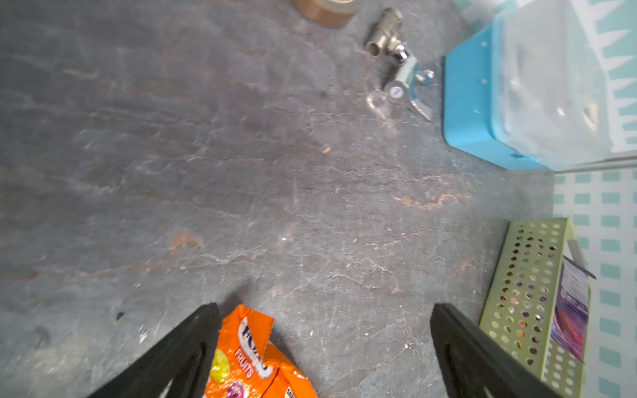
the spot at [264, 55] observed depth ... 0.192 m
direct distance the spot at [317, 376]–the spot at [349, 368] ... 0.038 m
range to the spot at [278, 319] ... 0.189 m
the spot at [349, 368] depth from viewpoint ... 0.226 m
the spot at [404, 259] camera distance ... 0.277 m
